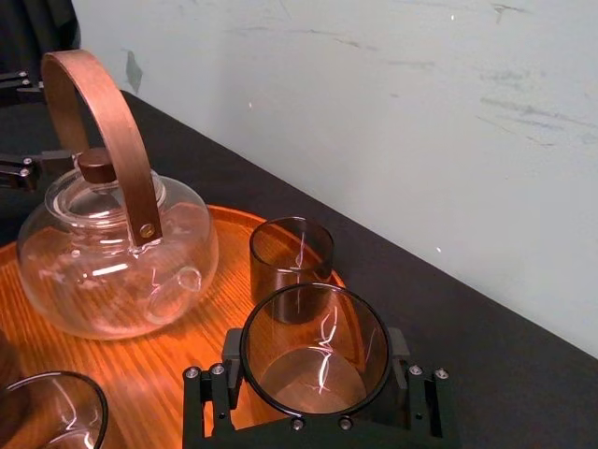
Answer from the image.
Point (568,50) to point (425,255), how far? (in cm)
21.1 centimeters.
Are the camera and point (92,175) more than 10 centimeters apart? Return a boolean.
True
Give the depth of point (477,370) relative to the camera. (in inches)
10.9 inches.
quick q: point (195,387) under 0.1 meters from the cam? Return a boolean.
False
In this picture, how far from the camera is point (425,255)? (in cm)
38.7 centimeters.
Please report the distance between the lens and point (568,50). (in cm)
24.3 centimeters.
